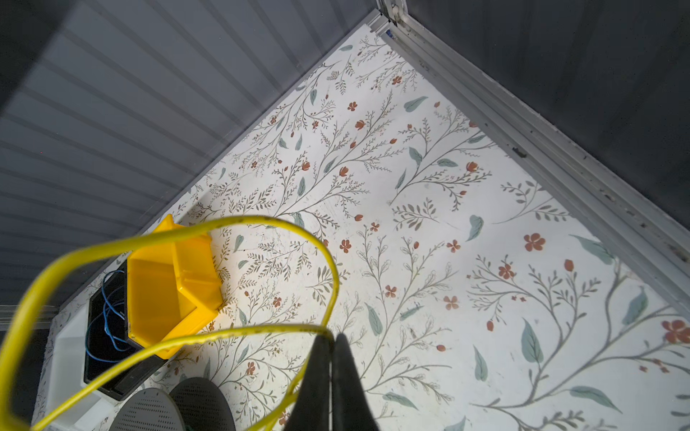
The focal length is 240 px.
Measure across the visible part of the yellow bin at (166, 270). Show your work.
Physical size ≈ 14.7 cm
Edges: (127, 301), (220, 281)
Size in pixels = √((220 − 127)² + (301 − 281)²) = 95 px
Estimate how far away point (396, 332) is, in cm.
26.2
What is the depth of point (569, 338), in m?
0.199
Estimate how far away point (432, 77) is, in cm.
33.9
